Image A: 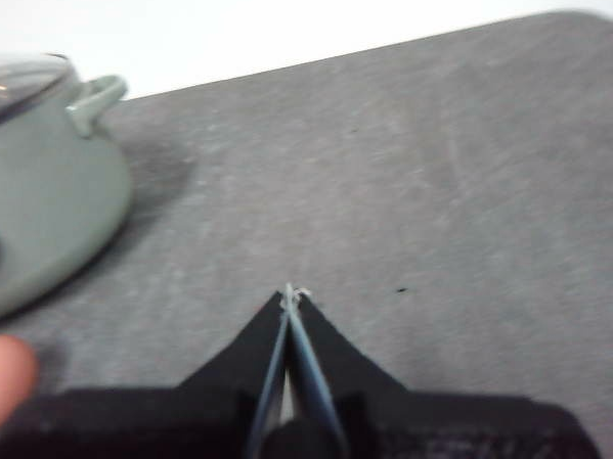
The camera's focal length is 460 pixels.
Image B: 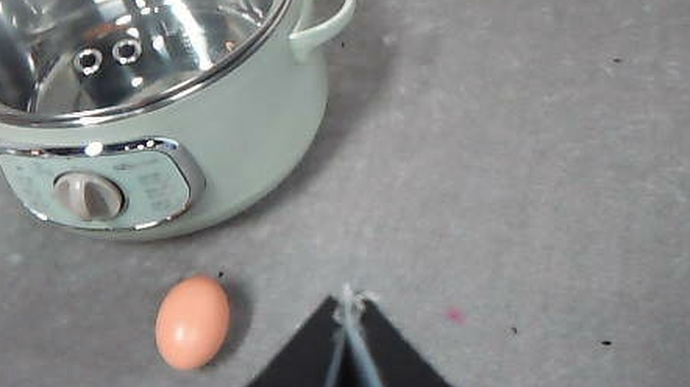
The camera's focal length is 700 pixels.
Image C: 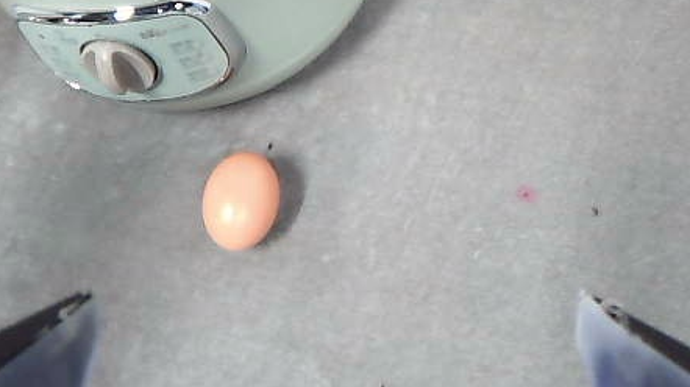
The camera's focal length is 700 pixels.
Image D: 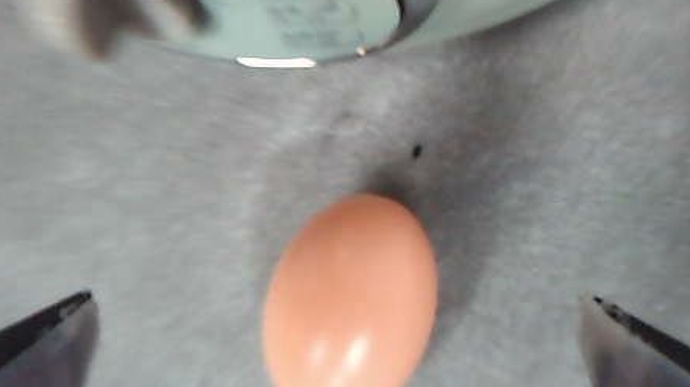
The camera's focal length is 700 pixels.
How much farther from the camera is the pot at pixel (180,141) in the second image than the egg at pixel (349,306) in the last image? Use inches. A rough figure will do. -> 9 inches
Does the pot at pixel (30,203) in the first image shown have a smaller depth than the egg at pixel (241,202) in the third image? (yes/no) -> Yes
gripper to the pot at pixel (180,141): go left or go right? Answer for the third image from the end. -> Left
